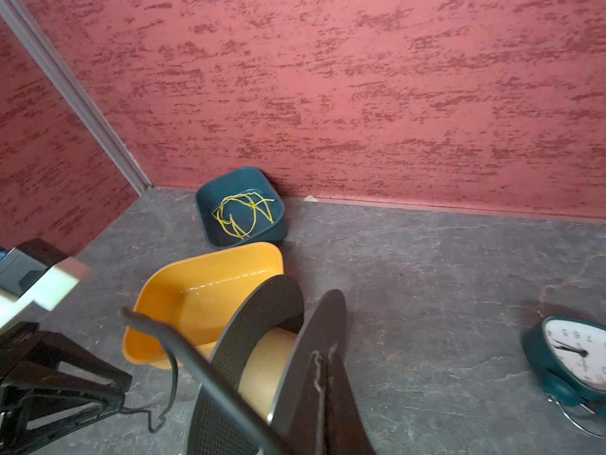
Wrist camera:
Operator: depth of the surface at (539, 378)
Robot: 0.290 meters
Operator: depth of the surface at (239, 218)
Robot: 0.617 meters
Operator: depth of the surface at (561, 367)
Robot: 0.265 meters
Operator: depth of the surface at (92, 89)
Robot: 0.662 meters
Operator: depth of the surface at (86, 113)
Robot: 0.694 meters
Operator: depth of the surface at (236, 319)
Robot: 0.229 meters
